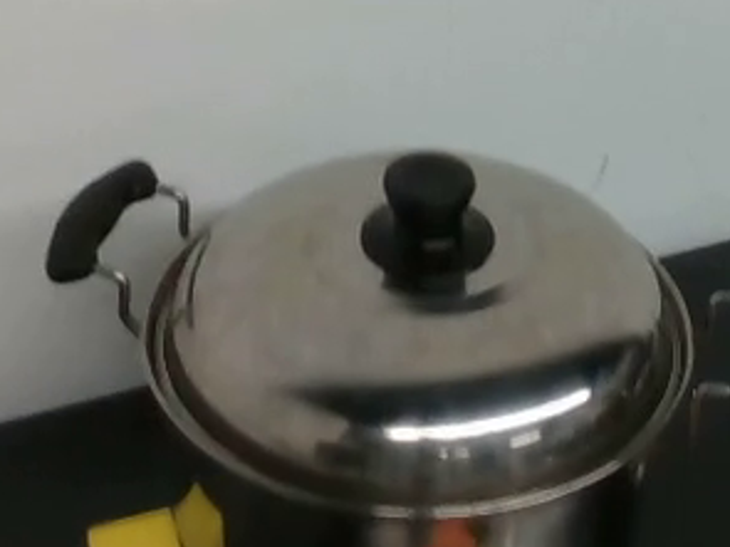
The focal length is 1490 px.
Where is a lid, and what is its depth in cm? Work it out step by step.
Position in the image: (416, 327)
Endpoints: (420, 154), (420, 503)
Span in the image = 503 − 154 = 349 px
Physical span ≈ 12.9 cm
Distance = focal length × physical span ÷ span in the image = 1490 × 12.9 ÷ 349 = 55.1 cm
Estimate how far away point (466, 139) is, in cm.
79.2
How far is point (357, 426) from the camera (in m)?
0.505
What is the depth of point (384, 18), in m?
0.731
